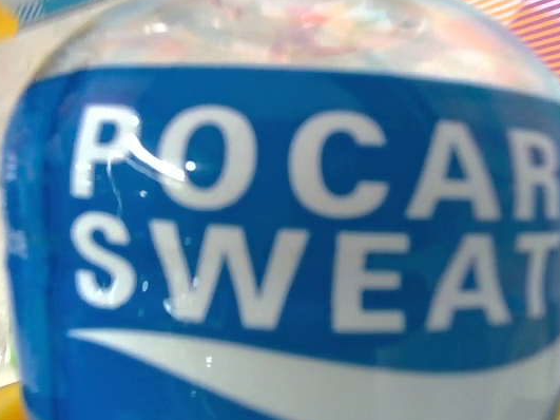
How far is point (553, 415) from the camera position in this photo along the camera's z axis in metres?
0.06

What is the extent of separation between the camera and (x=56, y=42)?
593 mm

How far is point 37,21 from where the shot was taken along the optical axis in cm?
63.8

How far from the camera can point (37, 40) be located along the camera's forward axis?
59.1 cm

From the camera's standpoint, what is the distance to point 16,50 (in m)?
0.57

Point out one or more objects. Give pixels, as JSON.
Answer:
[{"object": "blue-label bottle", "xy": [293, 249]}]

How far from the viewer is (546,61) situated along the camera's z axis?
1.476 ft

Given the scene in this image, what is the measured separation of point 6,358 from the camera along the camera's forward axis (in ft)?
1.13

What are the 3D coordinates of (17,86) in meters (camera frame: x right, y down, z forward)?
(-0.350, -0.165, 0.536)

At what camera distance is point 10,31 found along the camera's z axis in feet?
1.02
